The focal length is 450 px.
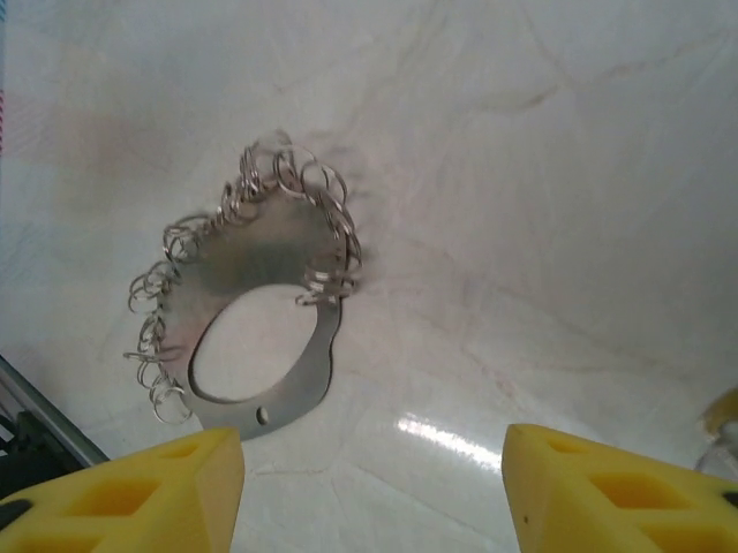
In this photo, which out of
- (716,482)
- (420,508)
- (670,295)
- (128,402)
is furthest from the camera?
(128,402)

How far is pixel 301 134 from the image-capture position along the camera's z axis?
20.8cm

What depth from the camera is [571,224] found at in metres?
0.133

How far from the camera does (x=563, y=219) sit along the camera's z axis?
0.135m

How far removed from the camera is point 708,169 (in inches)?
4.43

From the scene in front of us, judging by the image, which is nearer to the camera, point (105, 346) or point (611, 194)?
point (611, 194)

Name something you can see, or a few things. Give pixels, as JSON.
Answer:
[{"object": "keyring", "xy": [256, 247]}]

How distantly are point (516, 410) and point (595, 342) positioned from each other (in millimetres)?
33

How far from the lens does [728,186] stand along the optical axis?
4.33 inches

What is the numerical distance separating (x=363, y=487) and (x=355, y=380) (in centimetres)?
4.3

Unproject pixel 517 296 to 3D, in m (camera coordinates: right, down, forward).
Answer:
(0.049, 0.006, 0.144)

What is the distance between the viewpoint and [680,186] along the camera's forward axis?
0.116 meters

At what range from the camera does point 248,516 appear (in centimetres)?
23.2

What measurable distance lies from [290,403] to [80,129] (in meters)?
0.331

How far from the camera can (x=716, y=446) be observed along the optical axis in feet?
0.365

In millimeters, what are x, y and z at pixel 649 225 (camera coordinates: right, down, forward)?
(77, -14, 120)

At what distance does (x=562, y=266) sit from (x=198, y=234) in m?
0.202
